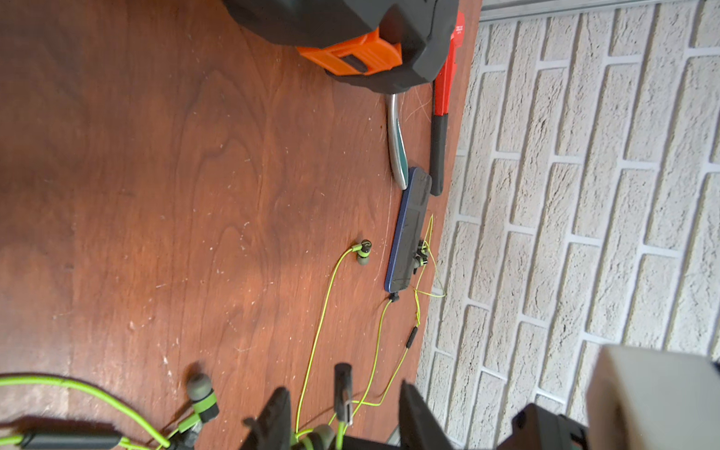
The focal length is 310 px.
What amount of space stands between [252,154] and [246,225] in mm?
39

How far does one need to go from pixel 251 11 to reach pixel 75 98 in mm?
70

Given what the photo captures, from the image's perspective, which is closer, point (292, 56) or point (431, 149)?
point (292, 56)

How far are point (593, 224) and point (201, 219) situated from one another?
582 millimetres

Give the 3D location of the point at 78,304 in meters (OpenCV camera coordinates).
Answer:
(-0.110, 0.029, 0.116)

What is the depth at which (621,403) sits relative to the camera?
0.079 metres

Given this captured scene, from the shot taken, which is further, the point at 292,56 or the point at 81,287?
the point at 292,56

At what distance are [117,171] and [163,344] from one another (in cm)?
8.0

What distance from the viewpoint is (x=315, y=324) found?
26.0cm

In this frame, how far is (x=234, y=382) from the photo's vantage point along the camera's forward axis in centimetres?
19.3

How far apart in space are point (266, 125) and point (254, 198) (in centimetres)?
4.1

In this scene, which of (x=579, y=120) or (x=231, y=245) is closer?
(x=231, y=245)

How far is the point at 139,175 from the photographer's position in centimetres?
12.7

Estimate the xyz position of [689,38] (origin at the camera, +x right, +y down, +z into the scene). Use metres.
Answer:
(0.467, -0.250, 0.455)

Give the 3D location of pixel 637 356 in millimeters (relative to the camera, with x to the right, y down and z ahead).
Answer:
(73, 32, 86)

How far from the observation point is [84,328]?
120 millimetres

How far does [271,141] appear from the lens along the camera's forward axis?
185 millimetres

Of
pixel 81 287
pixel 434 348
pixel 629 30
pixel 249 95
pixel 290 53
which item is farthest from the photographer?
pixel 434 348

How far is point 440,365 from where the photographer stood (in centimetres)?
64.6

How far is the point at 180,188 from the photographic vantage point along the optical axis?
143 millimetres

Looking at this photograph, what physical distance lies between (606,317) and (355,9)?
597mm

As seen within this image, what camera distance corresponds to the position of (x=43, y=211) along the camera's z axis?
103mm

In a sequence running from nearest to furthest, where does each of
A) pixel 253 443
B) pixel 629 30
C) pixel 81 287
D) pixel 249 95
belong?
pixel 253 443 → pixel 81 287 → pixel 249 95 → pixel 629 30
